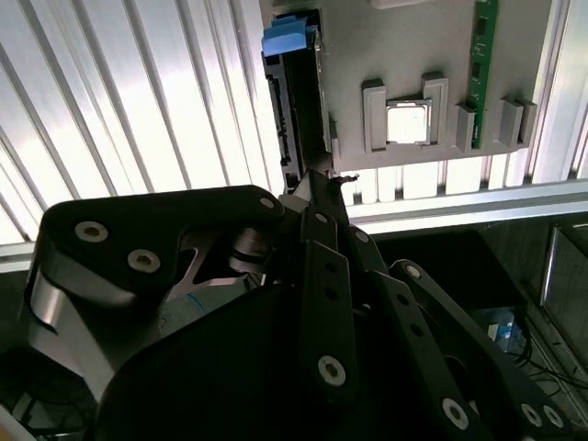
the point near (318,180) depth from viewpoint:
6 in
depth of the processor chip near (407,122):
12 in
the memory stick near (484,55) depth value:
10 in
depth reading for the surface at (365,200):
14 in
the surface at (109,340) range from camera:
3 in
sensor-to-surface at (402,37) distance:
11 in
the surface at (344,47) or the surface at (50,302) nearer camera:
the surface at (50,302)
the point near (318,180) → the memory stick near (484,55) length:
8 in
